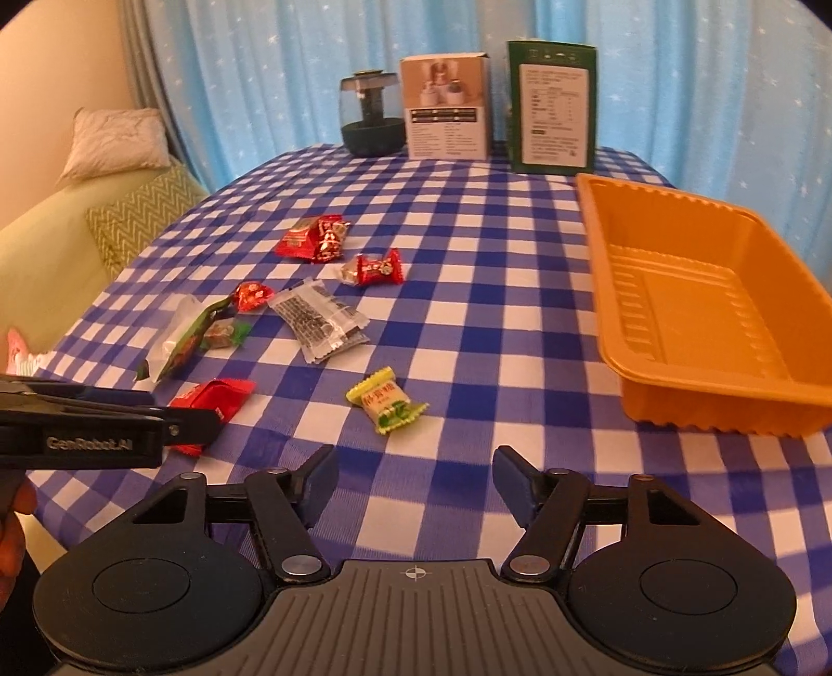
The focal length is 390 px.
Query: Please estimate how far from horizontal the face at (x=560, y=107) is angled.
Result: 89 degrees
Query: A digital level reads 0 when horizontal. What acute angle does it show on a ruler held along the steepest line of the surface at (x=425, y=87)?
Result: 87 degrees
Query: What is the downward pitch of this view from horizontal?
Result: 41 degrees
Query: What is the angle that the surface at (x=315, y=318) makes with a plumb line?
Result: 80 degrees
